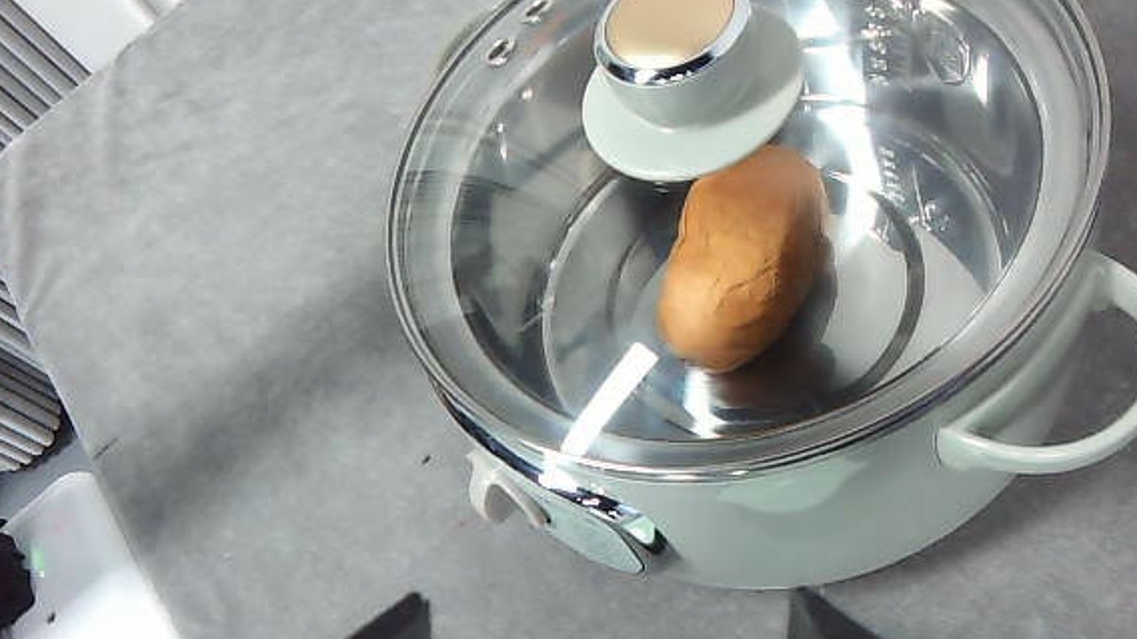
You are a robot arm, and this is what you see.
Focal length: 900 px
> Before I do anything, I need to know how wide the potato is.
The span of the potato from edge to edge is 55mm.
